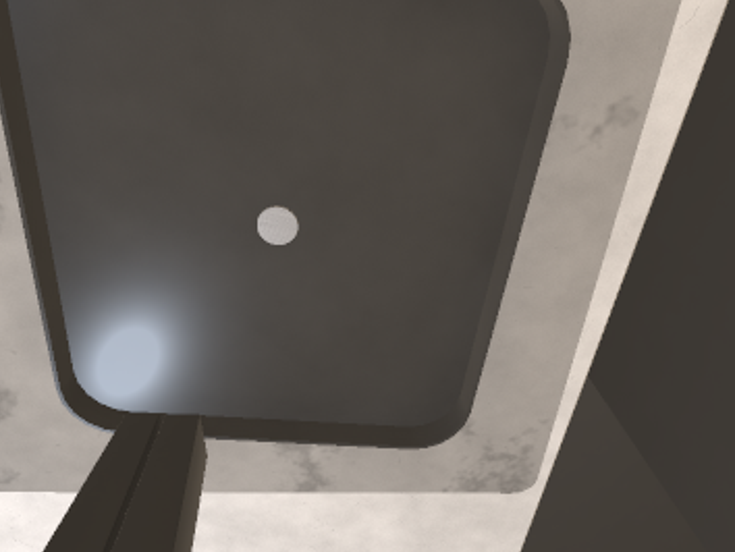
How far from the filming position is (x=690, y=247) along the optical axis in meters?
0.715

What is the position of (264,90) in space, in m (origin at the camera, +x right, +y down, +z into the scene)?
(-0.048, -0.087, 0.252)

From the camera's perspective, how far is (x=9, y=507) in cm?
37.4

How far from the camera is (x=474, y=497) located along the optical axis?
397 millimetres

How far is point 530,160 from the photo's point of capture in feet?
0.864

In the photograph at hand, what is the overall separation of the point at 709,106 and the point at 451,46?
612mm

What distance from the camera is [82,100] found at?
9.77 inches

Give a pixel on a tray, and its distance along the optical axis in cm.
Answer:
(248, 119), 25.7 cm

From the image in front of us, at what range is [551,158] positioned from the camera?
279mm

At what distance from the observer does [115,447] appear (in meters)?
0.074

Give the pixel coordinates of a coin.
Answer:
(277, 225)

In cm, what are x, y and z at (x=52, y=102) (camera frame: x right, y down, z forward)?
(-14.7, -8.1, 24.8)

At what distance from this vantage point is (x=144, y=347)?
313mm

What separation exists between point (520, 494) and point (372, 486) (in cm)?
11.2
